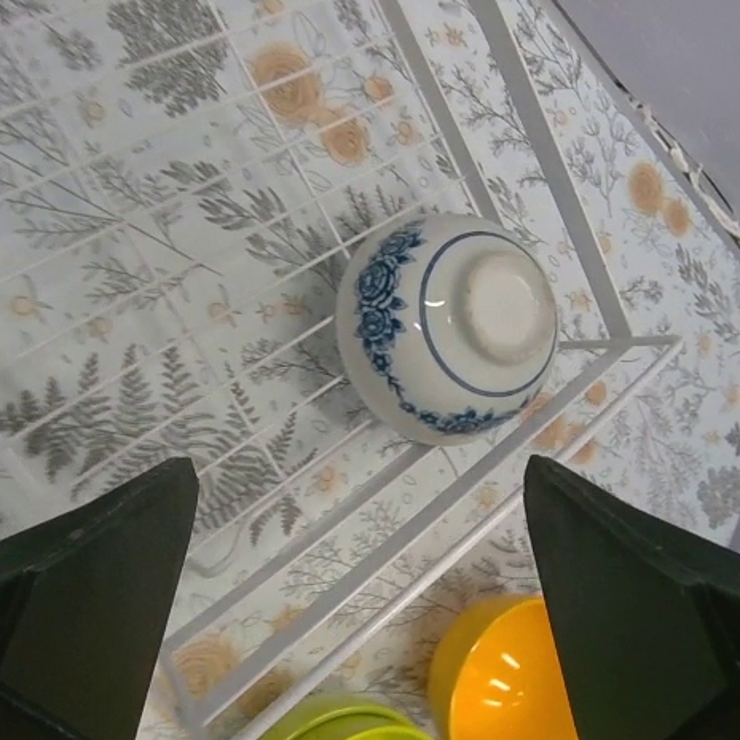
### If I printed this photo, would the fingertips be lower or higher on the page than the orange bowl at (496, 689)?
higher

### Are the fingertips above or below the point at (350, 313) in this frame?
below

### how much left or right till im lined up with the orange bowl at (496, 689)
3.3 in right

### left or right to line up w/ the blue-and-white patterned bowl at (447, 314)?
right

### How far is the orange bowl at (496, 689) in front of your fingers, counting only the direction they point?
1.0 in

